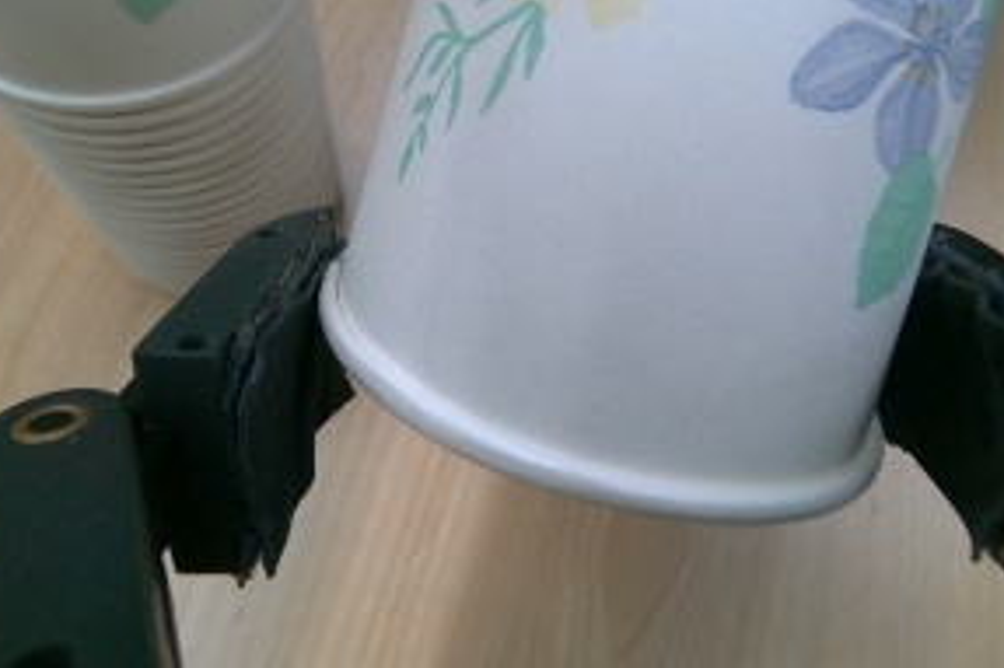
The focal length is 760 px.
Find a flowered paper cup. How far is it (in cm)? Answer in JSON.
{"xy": [708, 1], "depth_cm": 5.8}
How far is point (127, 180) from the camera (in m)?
0.16
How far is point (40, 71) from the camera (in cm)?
13.2
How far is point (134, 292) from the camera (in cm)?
22.0
